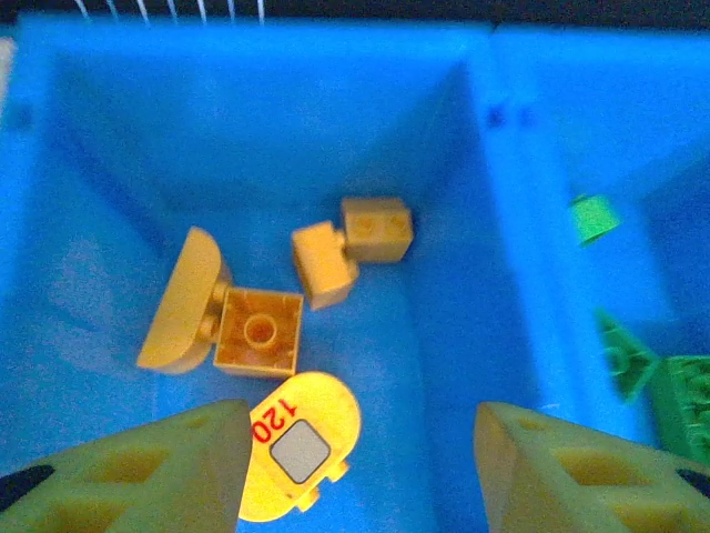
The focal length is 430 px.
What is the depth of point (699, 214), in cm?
22.7
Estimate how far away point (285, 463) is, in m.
0.167
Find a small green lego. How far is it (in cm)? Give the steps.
Position in the image: (595, 219)
Opposite edges: (580, 195), (602, 235)
Size in the image = sqrt((602 - 580)**2 + (235 - 195)**2) = 46 px
Real size ~ 2.5 cm
Distance from the camera = focal length * real size / size in the image = 430 * 2.5 / 46 = 23.4 cm
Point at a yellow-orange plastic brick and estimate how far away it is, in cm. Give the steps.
Position in the image: (312, 405)
Opposite edges: (295, 507), (311, 372)
Size in the image = sqrt((311 - 295)**2 + (507 - 372)**2) = 136 px
Real size ~ 5.1 cm
Distance from the camera = focal length * real size / size in the image = 430 * 5.1 / 136 = 16.1 cm
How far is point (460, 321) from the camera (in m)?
0.161
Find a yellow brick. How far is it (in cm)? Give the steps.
Position in the image: (378, 222)
Opposite edges: (345, 229), (412, 229)
Size in the image = 412 - 345 = 67 px
Real size ~ 3.3 cm
Distance from the camera = focal length * real size / size in the image = 430 * 3.3 / 67 = 21.2 cm
